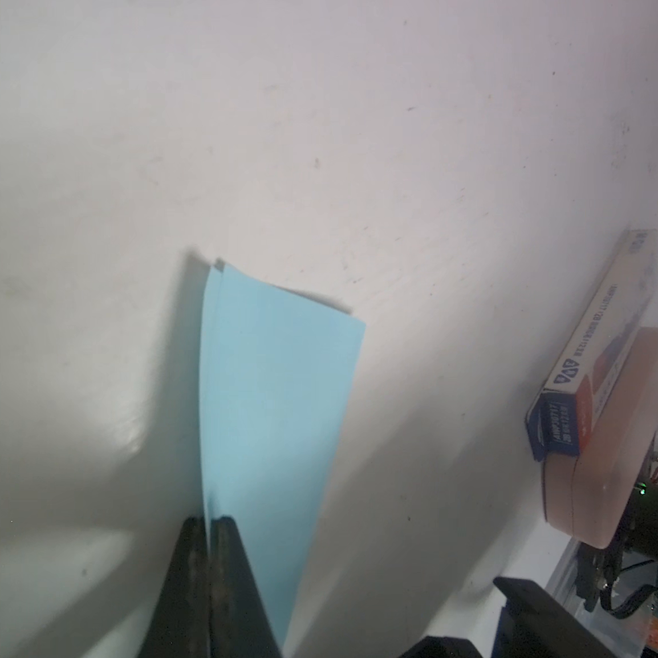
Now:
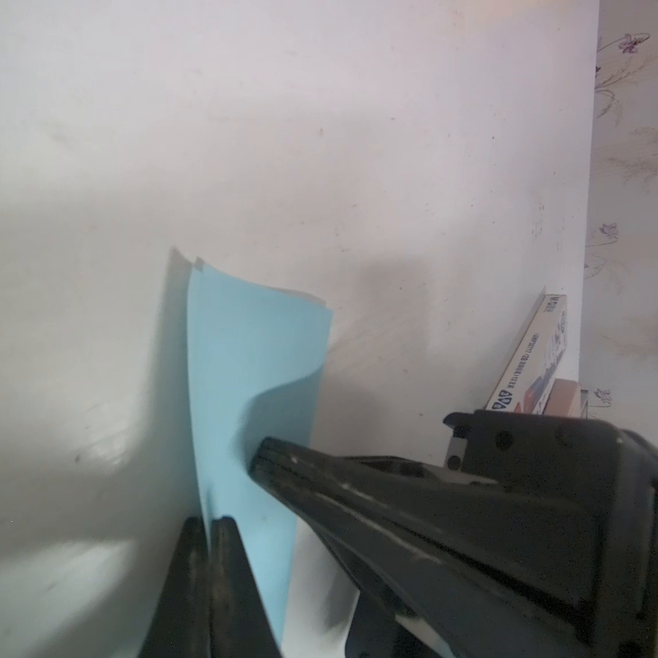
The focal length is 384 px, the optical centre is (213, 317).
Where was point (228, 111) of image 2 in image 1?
[200, 189]
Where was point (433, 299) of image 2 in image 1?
[474, 291]
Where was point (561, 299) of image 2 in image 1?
[650, 235]
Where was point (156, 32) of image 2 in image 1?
[104, 139]
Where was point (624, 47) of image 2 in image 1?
out of view
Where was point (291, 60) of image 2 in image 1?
[271, 99]
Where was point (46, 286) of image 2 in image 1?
[28, 434]
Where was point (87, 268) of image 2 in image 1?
[67, 403]
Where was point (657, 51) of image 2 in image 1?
out of view
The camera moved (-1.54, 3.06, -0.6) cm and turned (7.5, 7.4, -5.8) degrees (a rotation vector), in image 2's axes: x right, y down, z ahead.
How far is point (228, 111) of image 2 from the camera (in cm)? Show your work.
In image 1: (200, 189)
Lens distortion: small, but non-square pixels can throw off triangulation
Depth by eye ≈ 9.2 cm
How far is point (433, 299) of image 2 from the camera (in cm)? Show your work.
In image 1: (474, 291)
Lens distortion: small
Without the rotation = (474, 291) rotated by (-7.5, -7.4, 5.8) degrees = (407, 364)
Parallax in y = 364 - 299 = 65 px
Pixels from centre = 364 - 317 = 47 px
Depth = (focal length · move down - pixels from centre · move ahead) / parallax = (384 · 3.06 - 47 · (-0.6)) / 65 = (1175.04 - (-28.2)) / 65 = 1203.24 / 65 = 18.5 cm
